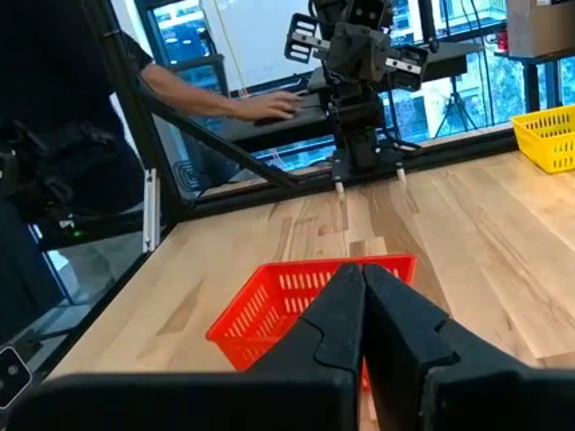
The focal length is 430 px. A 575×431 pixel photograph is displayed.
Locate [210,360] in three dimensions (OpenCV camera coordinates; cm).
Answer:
(-7.0, 13.3, 40.6)

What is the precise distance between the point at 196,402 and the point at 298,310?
388 mm

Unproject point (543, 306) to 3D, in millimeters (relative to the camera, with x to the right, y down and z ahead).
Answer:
(213, 76, 342)

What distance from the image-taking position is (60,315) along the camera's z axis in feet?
8.620

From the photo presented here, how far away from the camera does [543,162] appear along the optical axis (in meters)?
0.587

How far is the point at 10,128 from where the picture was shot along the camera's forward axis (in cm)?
75.3

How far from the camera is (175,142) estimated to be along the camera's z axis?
0.870 meters

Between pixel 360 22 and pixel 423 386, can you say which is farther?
pixel 360 22

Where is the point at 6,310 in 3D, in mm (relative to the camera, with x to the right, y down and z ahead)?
(-1487, 502, 2425)

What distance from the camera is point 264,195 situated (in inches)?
31.04

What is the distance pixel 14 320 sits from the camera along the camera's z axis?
2.454 metres

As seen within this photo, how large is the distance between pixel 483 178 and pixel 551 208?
0.150 meters

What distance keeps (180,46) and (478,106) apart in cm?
246.5

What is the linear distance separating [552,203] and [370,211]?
0.239 metres

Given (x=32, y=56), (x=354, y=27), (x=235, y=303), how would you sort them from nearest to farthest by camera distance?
1. (x=235, y=303)
2. (x=354, y=27)
3. (x=32, y=56)

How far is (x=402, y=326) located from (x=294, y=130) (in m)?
1.117

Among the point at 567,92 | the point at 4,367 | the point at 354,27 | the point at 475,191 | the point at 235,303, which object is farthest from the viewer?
the point at 567,92

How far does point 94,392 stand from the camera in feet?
0.119

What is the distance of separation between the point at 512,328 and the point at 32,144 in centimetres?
78.5

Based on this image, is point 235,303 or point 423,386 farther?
point 235,303

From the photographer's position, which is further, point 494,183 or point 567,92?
point 567,92

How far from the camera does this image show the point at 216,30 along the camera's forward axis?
3.155 m

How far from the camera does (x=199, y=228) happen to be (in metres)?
0.762
